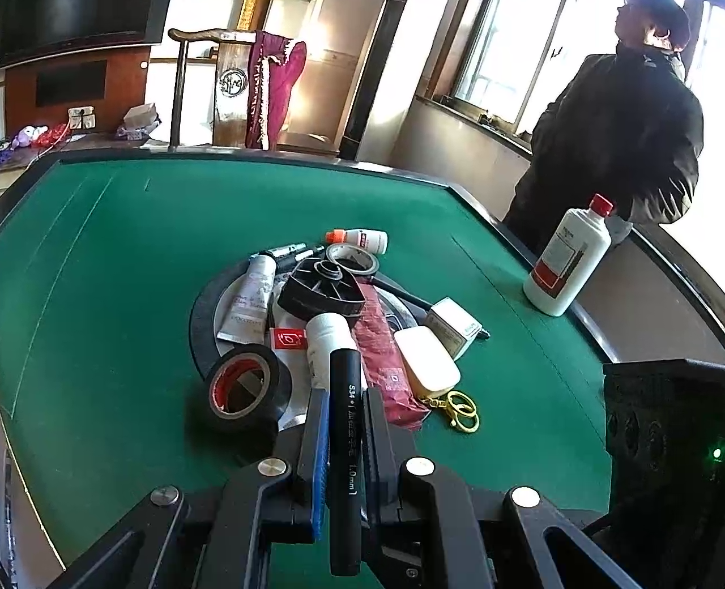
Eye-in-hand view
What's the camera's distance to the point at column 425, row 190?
68.9 cm.
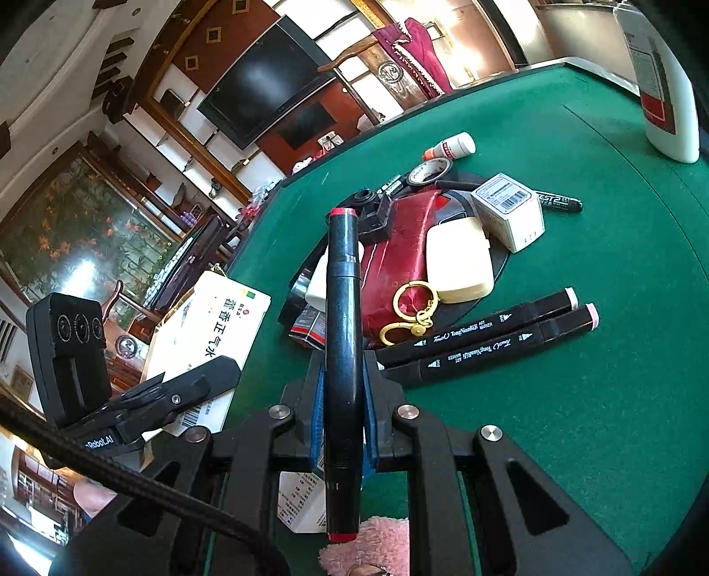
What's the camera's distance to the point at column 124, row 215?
241.1 cm.
